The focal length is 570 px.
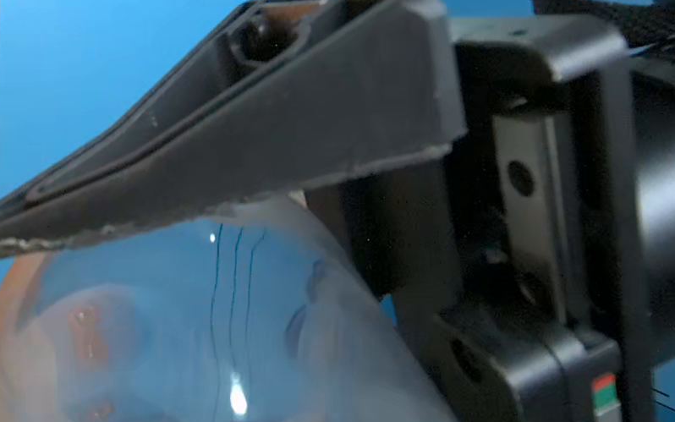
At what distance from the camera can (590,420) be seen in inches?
4.16

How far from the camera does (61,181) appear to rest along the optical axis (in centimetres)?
8.1

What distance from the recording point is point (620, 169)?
0.314 feet

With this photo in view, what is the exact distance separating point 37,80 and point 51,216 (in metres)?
0.483

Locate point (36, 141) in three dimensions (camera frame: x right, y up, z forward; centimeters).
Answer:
(-29.1, 6.1, 49.6)

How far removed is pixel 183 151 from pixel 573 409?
7.0cm

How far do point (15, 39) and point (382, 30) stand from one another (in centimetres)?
49.5

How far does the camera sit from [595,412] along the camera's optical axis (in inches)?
4.16

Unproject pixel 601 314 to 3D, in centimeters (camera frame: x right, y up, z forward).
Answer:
(3.8, -1.4, 10.4)

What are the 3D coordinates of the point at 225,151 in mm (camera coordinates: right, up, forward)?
(-16, 8, 77)

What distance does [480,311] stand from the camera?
109mm

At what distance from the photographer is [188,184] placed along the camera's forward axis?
3.05 inches

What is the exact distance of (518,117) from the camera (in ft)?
0.322

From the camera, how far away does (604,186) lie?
0.096 meters

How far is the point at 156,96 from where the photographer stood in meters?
0.100

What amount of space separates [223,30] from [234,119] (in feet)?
0.140
